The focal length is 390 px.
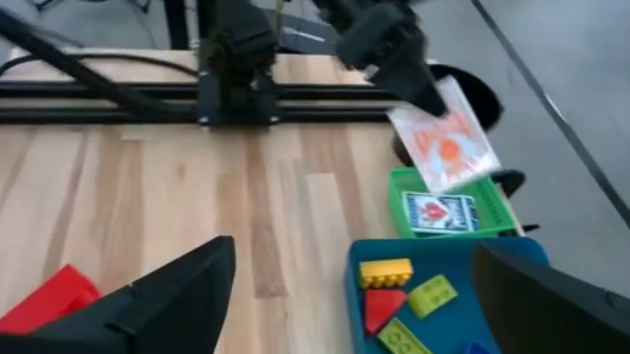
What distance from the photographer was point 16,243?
463 millimetres

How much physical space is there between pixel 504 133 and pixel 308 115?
5.659ft

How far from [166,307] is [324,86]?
0.65m

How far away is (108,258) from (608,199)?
2.19 m

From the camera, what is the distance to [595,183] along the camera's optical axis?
75.87 inches

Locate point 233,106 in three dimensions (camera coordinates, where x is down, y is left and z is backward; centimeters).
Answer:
(-10.9, 12.5, -61.2)

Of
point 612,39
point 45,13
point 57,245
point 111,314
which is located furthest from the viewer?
point 612,39

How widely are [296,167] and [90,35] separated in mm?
1896

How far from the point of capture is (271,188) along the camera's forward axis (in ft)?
1.86

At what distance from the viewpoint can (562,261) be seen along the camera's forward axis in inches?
63.35

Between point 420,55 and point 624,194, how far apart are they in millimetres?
2128

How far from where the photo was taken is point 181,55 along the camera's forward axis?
2.324ft

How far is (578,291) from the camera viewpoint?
2.86 inches

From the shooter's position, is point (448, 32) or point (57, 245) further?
point (448, 32)

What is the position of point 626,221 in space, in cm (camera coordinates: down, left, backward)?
(20.7, -145.7, -180.9)

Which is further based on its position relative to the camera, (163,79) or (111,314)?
(163,79)

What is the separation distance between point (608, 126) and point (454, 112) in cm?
241.6

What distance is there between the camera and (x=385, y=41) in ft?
1.08

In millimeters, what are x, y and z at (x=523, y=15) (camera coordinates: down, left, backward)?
(-1187, -1531, -2890)

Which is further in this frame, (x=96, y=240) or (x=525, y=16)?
(x=525, y=16)

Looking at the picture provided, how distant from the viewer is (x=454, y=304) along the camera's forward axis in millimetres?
494

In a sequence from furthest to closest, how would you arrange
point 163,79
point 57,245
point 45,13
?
point 45,13, point 163,79, point 57,245

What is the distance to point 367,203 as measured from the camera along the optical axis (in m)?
0.57
